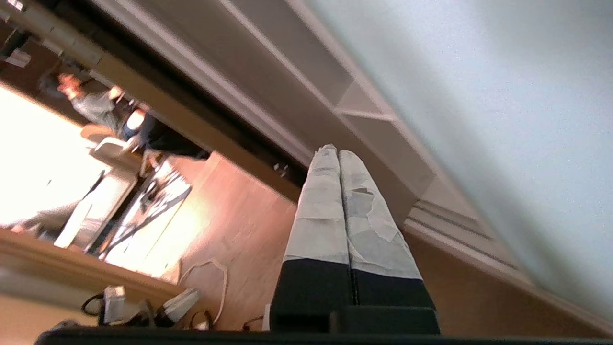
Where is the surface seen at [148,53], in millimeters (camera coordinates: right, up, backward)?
(-374, 281, -713)

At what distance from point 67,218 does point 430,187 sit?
3.740 m

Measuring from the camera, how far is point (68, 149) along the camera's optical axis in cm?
313.8

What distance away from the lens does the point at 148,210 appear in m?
3.056

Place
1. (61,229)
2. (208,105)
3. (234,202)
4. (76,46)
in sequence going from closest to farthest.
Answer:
(76,46), (208,105), (234,202), (61,229)

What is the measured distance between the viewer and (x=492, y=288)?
752 millimetres

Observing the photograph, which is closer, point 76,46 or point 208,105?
point 76,46

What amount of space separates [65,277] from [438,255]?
1492mm

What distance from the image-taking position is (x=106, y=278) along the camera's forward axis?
1.416 meters

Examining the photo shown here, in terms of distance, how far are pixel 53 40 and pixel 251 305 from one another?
45.88 inches

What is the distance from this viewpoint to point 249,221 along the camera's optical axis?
1712 millimetres

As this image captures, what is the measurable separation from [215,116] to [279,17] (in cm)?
32.3

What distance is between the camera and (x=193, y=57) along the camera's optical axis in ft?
1.852

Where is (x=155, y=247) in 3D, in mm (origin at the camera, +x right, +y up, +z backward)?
(-1220, -594, -2438)

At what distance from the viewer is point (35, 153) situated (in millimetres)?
3030

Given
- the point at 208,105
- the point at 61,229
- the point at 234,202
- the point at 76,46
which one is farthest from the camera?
the point at 61,229

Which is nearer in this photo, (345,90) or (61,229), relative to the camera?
(345,90)

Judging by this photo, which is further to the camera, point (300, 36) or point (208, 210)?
point (208, 210)

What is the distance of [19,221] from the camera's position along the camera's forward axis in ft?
9.999

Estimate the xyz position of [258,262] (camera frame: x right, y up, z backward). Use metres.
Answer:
(-0.235, -0.425, -1.461)

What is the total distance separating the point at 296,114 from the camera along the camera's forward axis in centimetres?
68.6

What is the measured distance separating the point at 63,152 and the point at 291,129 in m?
3.473

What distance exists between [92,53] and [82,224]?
3.308 m
